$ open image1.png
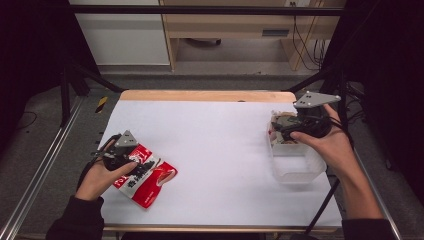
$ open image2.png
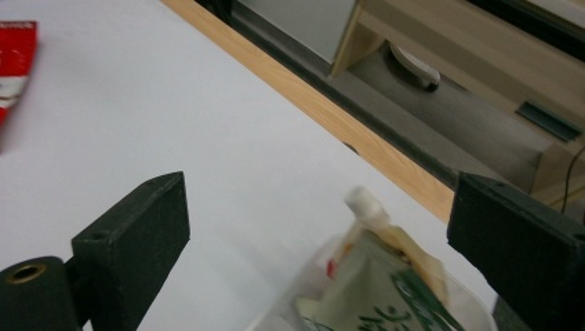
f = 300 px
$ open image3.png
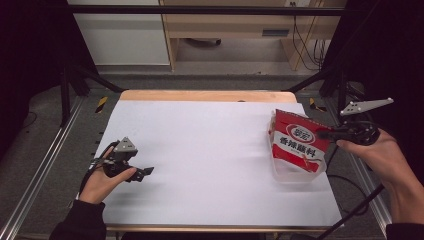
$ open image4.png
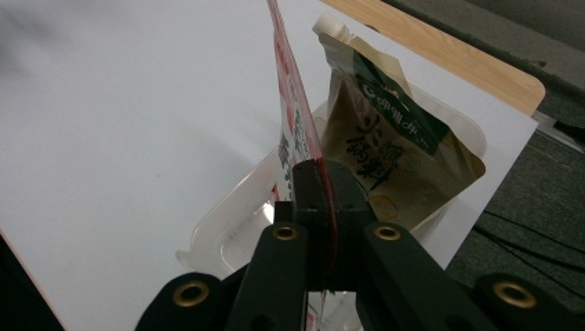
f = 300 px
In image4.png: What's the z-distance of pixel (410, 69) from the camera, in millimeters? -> The depth is 394 millimetres.
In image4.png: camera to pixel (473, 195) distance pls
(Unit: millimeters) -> Around 313 millimetres.
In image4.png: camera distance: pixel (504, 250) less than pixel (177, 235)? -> nope
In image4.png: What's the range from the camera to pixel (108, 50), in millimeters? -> About 421 millimetres from the camera.
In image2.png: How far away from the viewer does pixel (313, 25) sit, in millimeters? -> 1535 millimetres or so.
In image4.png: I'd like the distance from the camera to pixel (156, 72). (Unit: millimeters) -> 399 millimetres, roughly.
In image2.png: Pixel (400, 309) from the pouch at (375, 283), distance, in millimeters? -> I'd say 21 millimetres.
